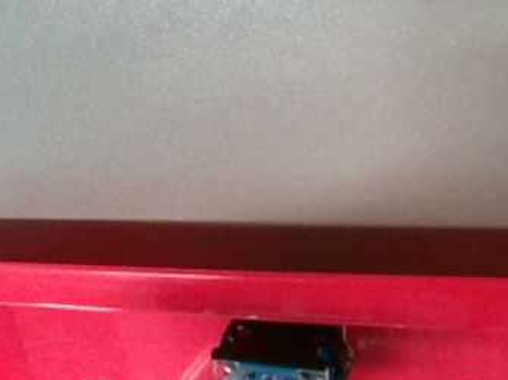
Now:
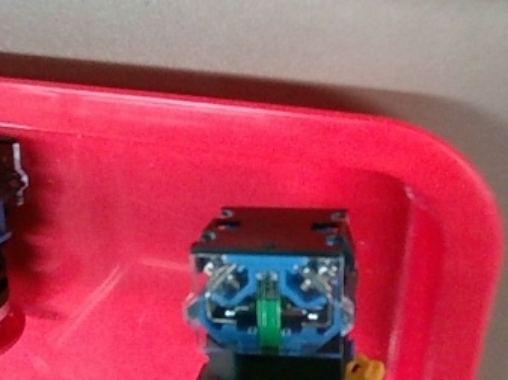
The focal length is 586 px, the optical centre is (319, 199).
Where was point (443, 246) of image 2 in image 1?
out of view
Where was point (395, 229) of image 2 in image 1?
out of view
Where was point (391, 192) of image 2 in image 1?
out of view
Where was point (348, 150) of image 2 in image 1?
out of view
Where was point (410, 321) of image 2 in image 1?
out of view
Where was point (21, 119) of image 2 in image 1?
[418, 318]
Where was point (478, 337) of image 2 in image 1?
out of view
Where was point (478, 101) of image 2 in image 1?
out of view
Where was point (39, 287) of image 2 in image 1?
out of view
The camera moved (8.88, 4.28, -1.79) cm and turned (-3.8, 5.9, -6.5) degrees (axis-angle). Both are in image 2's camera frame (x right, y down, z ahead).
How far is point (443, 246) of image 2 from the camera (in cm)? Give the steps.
Match in image 1: out of view, so can't triangulate
Estimated depth ≈ 15.6 cm
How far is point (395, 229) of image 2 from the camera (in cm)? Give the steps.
Match in image 1: out of view, so can't triangulate
Estimated depth ≈ 18.7 cm
